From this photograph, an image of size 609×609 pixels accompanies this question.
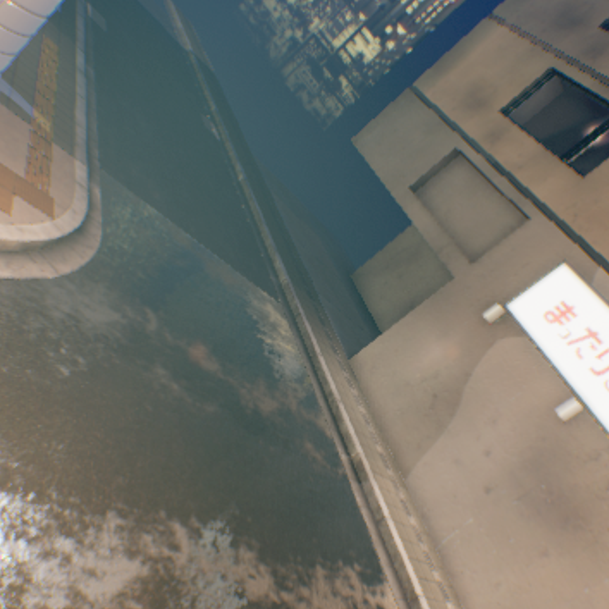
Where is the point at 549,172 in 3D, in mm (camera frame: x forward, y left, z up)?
(12671, -5705, 2997)

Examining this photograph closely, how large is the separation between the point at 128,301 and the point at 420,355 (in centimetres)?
697

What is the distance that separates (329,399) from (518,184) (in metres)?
6.91

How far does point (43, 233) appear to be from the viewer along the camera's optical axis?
22.5 feet

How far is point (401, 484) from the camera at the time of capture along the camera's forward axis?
10.8 meters

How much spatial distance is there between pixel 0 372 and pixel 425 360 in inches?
353

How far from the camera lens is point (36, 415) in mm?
5109

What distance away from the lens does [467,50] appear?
1695 cm

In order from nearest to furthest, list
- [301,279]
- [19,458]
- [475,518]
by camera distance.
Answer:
[19,458] < [475,518] < [301,279]

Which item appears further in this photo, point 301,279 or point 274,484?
point 301,279

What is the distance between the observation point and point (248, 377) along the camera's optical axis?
9.07 m

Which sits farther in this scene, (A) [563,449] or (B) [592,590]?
(A) [563,449]

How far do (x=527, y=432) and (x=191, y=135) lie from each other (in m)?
12.9

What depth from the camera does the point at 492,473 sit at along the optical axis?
9.92m

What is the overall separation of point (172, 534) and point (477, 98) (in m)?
14.3

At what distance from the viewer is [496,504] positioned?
958 centimetres

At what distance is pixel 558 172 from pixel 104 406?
11099 millimetres

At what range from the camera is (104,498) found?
502 centimetres

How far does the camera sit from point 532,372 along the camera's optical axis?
10.4m

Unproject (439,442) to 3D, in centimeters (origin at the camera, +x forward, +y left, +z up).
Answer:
(1095, -280, -288)

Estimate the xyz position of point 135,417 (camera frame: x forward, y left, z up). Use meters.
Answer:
(6.15, 1.85, -1.27)

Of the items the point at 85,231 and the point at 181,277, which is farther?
the point at 181,277

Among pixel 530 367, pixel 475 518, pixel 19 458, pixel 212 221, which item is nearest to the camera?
pixel 19 458
